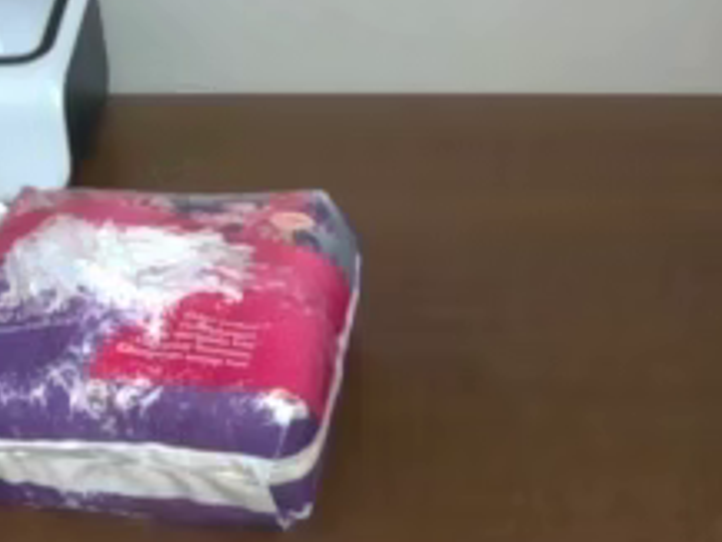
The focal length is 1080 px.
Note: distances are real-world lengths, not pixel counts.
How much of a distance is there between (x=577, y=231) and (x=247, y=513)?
0.22m

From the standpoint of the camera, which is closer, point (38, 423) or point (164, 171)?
point (38, 423)

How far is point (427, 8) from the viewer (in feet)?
1.97

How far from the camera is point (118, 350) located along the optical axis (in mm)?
328

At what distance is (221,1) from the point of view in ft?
2.02

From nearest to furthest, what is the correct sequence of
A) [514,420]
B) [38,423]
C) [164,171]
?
[38,423] < [514,420] < [164,171]

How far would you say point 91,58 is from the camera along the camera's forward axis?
578 millimetres

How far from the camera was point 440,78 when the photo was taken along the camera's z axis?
62.3 cm

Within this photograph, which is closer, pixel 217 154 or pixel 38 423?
pixel 38 423

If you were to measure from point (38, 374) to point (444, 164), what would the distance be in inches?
10.79

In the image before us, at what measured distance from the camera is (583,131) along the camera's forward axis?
1.890 feet

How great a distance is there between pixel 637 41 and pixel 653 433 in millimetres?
300

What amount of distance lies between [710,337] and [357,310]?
14.1cm

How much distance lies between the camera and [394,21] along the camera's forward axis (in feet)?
2.00

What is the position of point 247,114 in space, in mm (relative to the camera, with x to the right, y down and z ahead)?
(-62, -89, 615)

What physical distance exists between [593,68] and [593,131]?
0.05 metres

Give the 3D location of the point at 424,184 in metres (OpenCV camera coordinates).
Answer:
(0.033, -0.043, 0.533)

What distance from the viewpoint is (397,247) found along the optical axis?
48.4 cm

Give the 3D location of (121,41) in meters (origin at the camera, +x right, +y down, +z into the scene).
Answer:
(-0.138, -0.134, 0.636)

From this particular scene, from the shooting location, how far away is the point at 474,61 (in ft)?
2.02

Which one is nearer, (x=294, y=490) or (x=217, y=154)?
(x=294, y=490)

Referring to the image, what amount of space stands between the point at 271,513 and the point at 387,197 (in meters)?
0.22

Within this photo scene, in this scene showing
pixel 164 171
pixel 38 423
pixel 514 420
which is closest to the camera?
pixel 38 423
